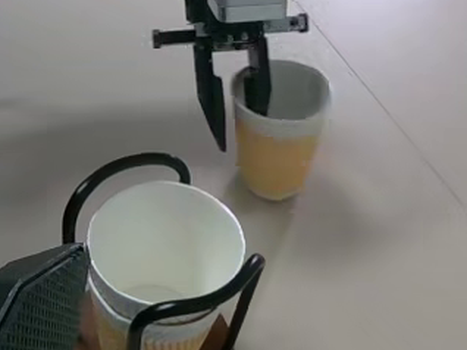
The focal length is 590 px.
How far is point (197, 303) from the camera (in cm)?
23.6
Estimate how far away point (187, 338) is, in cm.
27.3
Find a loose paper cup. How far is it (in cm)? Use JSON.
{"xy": [279, 128], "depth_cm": 39.4}
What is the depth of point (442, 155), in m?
0.53
